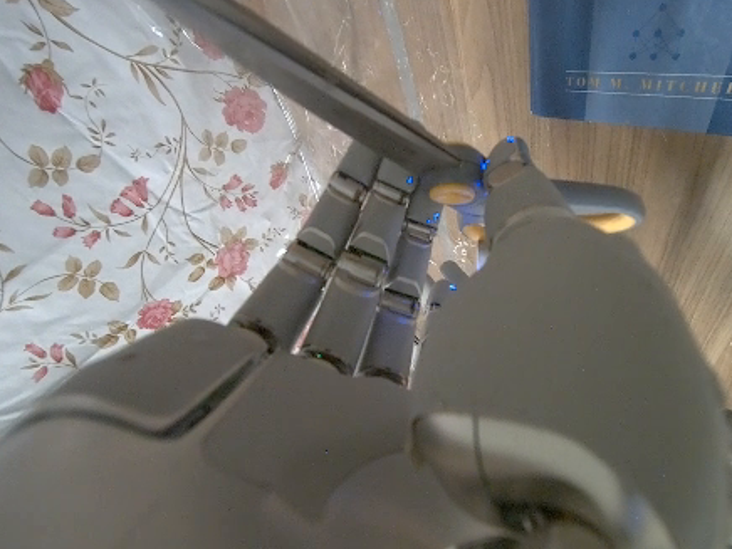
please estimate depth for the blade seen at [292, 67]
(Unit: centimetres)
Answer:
From the lens, the blade seen at [292, 67] is about 11.4cm away.
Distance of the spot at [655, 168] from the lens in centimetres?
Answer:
Seen from the camera, the spot at [655, 168] lies at a depth of 28.0cm.
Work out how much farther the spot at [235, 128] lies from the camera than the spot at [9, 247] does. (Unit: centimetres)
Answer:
The spot at [235, 128] is more remote from the camera than the spot at [9, 247] by 11.5cm.
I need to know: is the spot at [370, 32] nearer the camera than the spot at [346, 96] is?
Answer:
No
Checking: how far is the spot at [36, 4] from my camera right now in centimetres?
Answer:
From the look of it, the spot at [36, 4] is 43.8cm from the camera.
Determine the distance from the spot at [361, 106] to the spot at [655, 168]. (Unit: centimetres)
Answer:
Measured point to point, the spot at [361, 106] and the spot at [655, 168] are 28.9cm apart.
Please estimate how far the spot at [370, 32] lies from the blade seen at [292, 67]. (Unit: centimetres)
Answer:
The spot at [370, 32] and the blade seen at [292, 67] sit about 34.2cm from each other.
